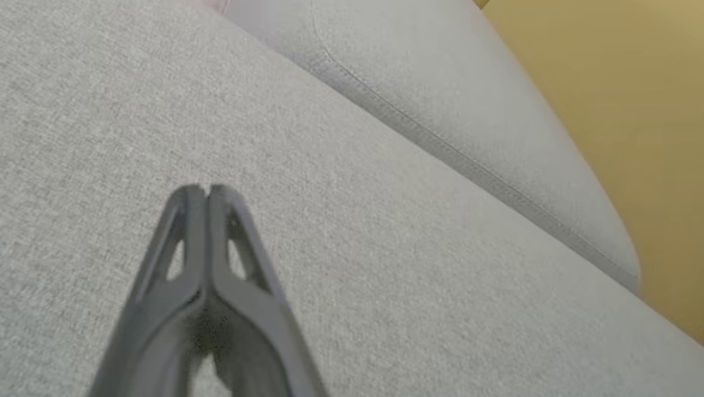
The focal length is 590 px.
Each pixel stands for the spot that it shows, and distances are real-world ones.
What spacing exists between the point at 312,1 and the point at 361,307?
540mm

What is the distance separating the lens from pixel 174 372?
67 millimetres

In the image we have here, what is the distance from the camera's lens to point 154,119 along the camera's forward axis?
23.1cm

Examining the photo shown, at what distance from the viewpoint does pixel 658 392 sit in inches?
16.05

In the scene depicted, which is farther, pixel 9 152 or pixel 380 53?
pixel 380 53

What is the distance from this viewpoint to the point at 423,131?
0.65 meters

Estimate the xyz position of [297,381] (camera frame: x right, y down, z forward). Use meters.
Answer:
(-0.006, 0.021, 0.068)

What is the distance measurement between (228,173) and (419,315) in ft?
0.34

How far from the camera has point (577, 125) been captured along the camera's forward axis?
3.762 feet

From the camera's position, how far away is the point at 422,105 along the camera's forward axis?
0.66 meters

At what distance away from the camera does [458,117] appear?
691mm

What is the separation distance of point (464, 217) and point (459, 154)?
0.943 feet

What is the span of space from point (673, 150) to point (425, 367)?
852 millimetres

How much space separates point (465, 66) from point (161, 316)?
779mm

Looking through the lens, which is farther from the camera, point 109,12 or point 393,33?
point 393,33

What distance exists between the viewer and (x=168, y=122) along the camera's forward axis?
23.7 centimetres

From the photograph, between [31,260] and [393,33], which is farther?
[393,33]

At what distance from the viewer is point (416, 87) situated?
2.183ft

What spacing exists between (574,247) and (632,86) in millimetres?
465

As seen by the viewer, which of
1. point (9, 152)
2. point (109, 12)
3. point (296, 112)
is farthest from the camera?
point (296, 112)

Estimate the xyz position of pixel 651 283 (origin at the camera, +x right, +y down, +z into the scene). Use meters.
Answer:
(0.379, 0.108, 0.880)

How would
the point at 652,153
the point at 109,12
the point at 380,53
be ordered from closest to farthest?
the point at 109,12, the point at 380,53, the point at 652,153

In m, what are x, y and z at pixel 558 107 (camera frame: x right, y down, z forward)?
(0.375, -0.173, 1.211)
